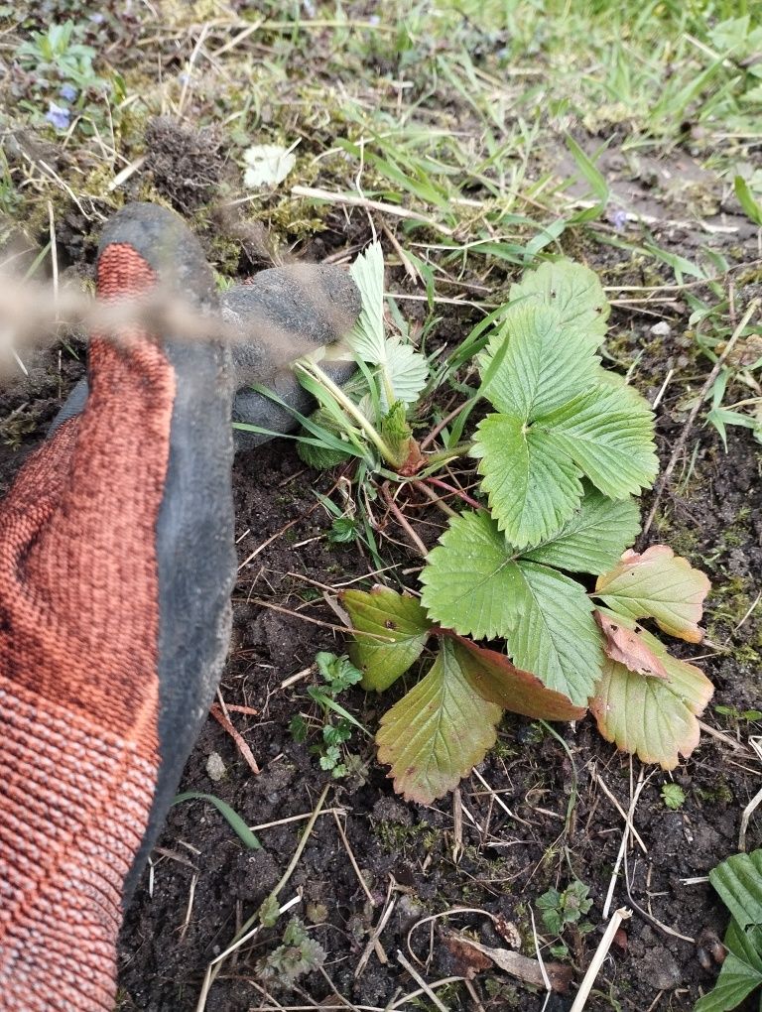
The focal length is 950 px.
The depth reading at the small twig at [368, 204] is 0.424 m.
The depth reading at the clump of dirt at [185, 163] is 0.407 m.
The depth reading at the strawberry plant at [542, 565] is 0.367 m.
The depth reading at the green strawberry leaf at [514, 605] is 0.346 m.
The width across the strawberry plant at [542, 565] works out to 0.135 m.
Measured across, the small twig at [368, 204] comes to 0.004 m.
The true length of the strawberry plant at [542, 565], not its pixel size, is 0.202 m.
